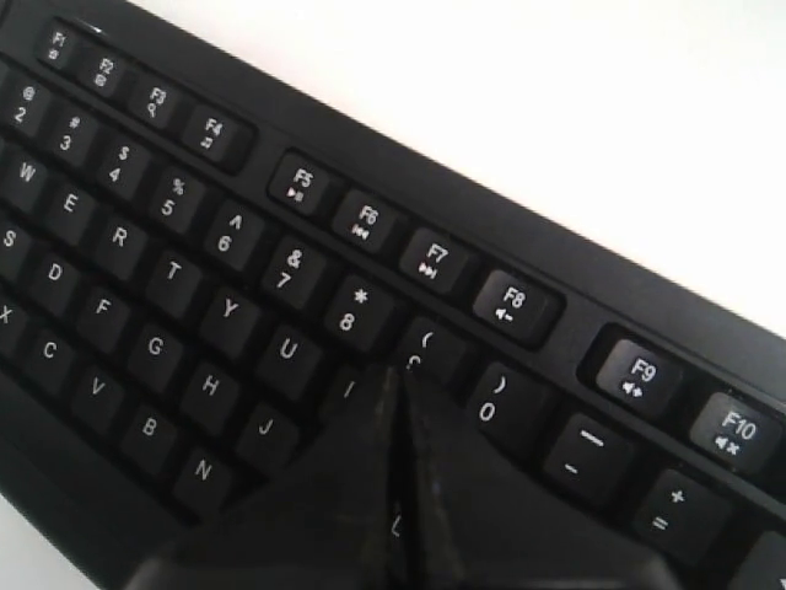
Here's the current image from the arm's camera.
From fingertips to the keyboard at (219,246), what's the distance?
approx. 70 mm
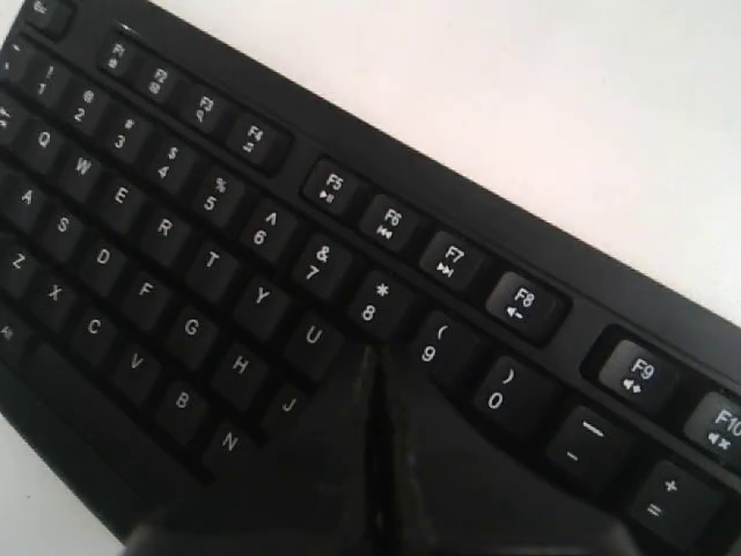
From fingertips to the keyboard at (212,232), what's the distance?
approx. 79 mm
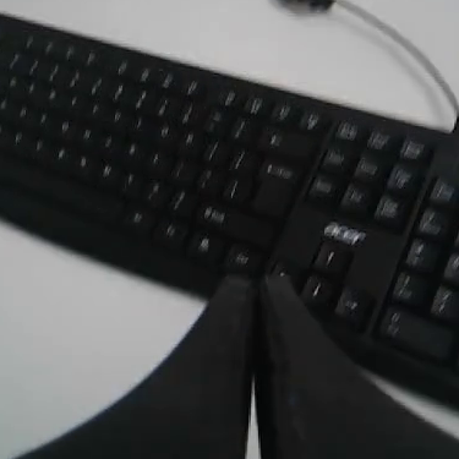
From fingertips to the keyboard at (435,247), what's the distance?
approx. 212 mm
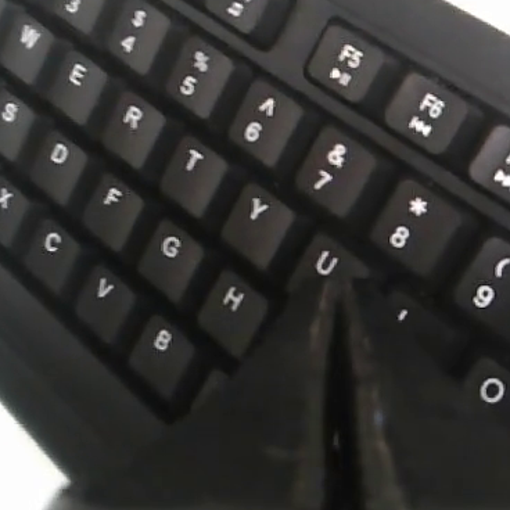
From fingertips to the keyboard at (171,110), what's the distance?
approx. 71 mm
